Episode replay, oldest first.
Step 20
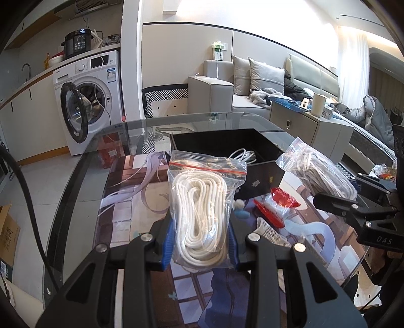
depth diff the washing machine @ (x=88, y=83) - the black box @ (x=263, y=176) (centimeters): 58.7
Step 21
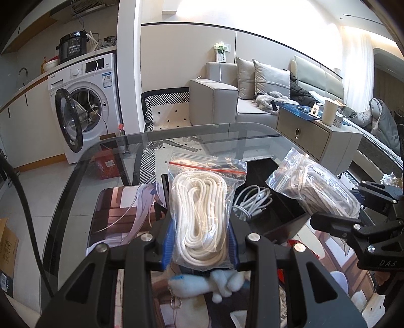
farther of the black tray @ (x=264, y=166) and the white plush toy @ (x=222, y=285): black tray
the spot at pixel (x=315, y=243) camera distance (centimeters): 17.9
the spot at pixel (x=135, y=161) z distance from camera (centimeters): 35.5
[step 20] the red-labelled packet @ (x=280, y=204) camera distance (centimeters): 21.3
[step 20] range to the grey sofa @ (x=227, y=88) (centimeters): 98.5
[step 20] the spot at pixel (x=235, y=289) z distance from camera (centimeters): 13.4
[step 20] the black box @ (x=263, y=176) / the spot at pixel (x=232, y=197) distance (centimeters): 12.5
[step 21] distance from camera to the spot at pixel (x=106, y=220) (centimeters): 21.3
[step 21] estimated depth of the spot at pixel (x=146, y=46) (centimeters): 112.9
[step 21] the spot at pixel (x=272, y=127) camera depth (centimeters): 113.5
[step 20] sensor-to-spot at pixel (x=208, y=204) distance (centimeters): 11.7
